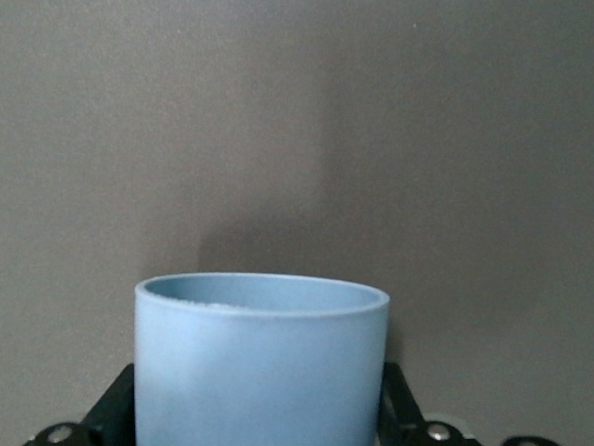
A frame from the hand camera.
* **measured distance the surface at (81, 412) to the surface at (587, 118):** 0.237 m
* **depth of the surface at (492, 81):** 0.189 m
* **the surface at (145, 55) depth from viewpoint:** 0.181 m
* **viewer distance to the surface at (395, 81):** 0.187 m
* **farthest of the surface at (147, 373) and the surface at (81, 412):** the surface at (81, 412)
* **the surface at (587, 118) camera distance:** 0.191 m
